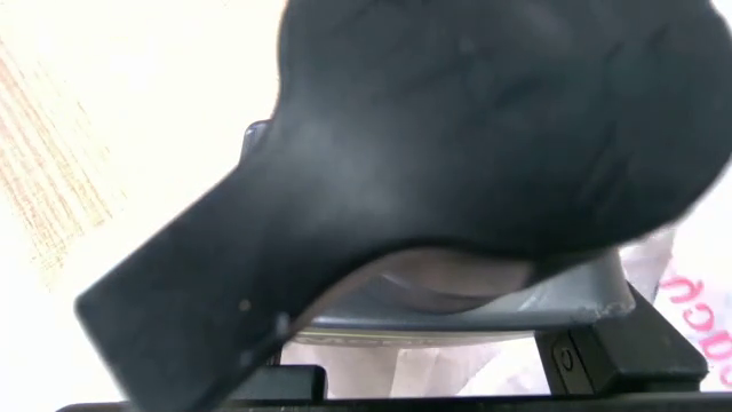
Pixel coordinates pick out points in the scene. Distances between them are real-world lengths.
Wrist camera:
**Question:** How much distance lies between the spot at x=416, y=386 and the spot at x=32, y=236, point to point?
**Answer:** 20.5 centimetres

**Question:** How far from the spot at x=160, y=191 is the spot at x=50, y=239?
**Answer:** 5.7 centimetres

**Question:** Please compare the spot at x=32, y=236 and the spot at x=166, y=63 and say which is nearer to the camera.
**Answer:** the spot at x=32, y=236

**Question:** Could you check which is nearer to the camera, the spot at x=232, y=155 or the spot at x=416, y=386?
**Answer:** the spot at x=416, y=386

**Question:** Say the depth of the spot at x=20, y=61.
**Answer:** 24.2 centimetres

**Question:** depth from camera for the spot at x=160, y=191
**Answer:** 20.1 centimetres

